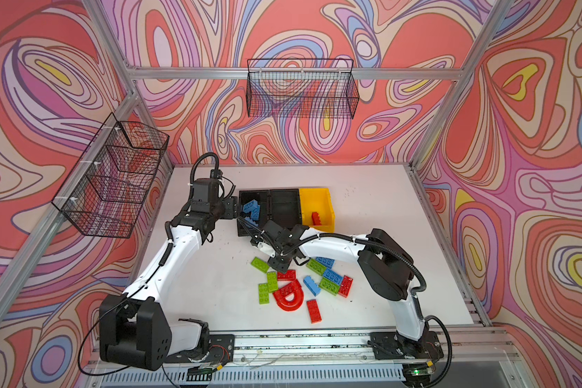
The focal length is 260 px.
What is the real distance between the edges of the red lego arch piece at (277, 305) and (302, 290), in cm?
9.3
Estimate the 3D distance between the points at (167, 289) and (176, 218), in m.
0.170
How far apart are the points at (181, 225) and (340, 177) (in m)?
0.827
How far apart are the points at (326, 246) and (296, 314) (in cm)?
34.1
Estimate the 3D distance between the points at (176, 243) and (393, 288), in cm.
44.2
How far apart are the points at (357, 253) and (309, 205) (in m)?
0.549
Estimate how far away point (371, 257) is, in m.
0.511
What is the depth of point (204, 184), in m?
0.627
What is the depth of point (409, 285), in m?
0.558
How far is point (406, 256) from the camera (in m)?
0.546
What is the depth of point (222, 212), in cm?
73.1
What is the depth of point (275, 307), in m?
0.824
